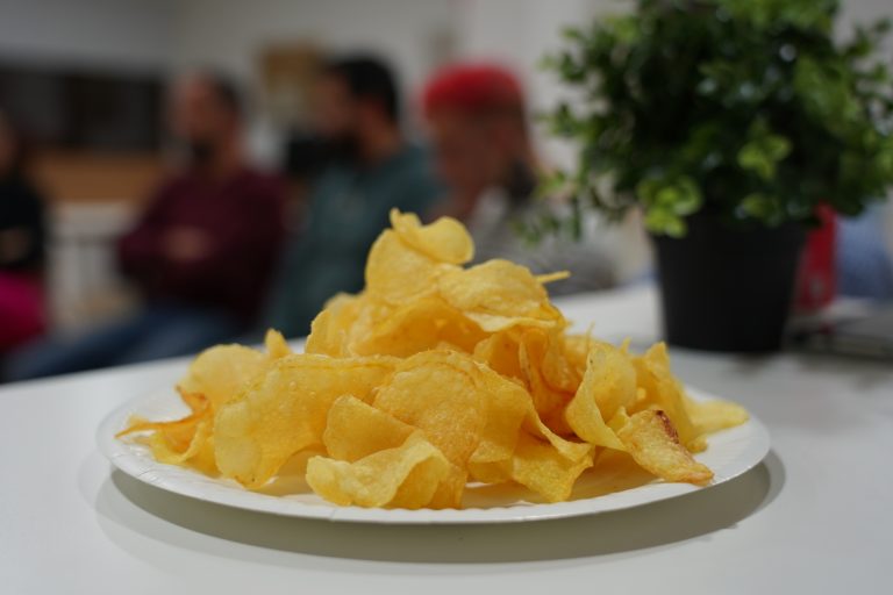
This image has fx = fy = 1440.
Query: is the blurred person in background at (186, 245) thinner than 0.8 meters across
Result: yes
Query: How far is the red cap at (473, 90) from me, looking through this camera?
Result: 3.34 meters
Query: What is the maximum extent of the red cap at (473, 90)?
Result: 0.23 meters
